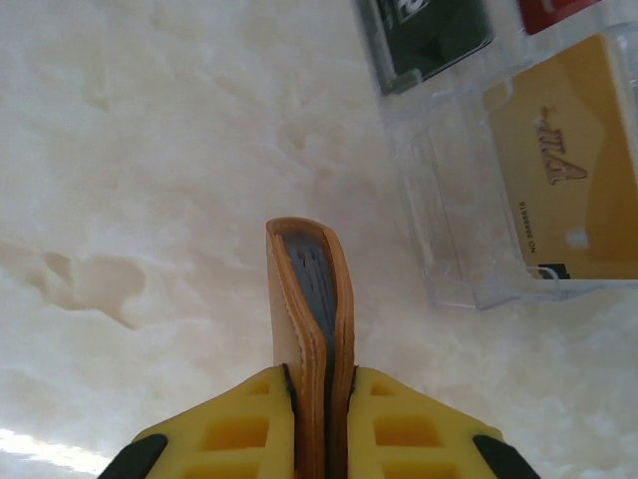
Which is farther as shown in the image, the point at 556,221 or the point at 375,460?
the point at 556,221

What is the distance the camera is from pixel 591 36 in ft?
0.464

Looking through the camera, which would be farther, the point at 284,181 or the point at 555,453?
the point at 555,453

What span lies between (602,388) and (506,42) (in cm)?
20.6

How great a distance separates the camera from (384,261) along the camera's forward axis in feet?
0.649

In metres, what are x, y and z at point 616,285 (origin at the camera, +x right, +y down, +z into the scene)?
(0.181, 0.026, 0.236)

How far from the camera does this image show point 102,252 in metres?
0.165

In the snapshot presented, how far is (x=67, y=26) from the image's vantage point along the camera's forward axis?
164mm

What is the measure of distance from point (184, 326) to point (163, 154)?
77 mm

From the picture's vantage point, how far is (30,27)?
0.161 metres

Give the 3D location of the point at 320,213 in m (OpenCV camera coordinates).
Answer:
(0.001, -0.015, 0.190)

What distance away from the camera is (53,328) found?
160 millimetres

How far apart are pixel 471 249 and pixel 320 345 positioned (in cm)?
15.8

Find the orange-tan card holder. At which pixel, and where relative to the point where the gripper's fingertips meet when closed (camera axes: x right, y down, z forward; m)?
[307, 289], offset (-0.003, -0.025, -0.008)

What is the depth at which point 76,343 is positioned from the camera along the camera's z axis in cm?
16.2

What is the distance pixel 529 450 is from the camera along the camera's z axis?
21.7 cm

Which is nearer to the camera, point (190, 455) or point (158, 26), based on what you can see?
point (190, 455)

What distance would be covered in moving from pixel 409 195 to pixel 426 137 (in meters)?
0.032
